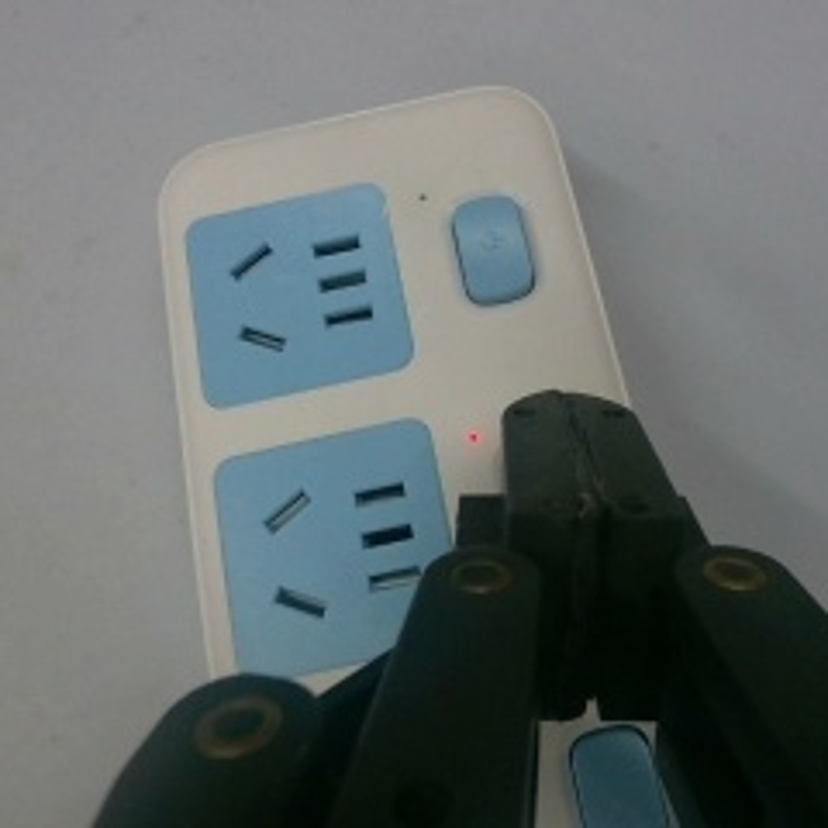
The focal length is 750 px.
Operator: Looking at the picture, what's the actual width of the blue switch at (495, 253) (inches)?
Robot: 0.4 inches
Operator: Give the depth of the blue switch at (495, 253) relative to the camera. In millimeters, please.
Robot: 121 millimeters
